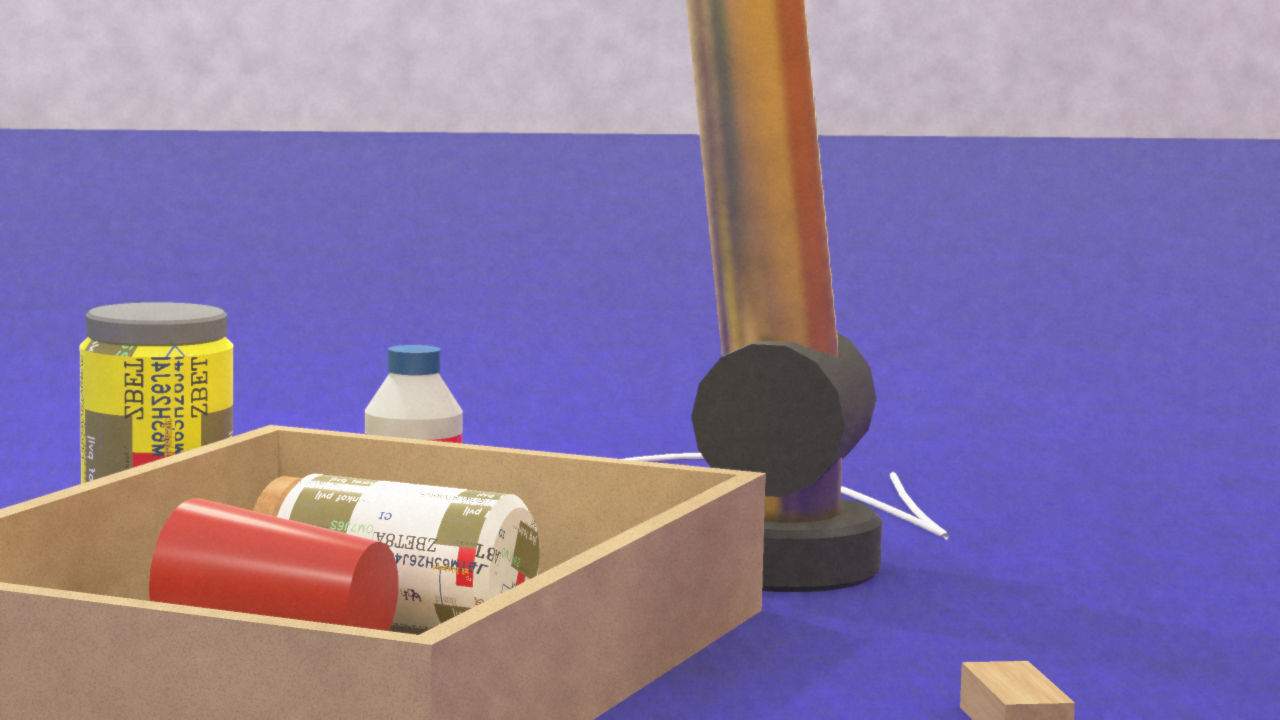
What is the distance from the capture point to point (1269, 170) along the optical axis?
4.465m

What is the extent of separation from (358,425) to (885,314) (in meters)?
0.792

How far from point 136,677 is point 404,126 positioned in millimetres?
3790

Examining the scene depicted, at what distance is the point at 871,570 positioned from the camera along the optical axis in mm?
1548

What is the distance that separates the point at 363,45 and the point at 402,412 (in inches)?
132.68

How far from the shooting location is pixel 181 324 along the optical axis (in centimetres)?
155.7

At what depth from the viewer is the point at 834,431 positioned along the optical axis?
1.508 metres

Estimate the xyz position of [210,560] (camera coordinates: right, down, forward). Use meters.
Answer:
(-0.206, 0.096, 1.323)

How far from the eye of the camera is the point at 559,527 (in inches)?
59.34

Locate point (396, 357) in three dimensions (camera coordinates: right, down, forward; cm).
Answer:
(-13.9, -0.1, 157.6)

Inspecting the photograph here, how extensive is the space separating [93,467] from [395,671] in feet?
1.687

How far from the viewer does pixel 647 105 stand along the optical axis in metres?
4.976

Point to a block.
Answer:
(1011, 693)

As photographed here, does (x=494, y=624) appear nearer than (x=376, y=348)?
Yes

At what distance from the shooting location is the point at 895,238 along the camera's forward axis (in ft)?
10.936

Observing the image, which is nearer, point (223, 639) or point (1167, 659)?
point (223, 639)

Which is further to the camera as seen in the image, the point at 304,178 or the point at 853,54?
the point at 853,54

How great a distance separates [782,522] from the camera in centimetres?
153.8
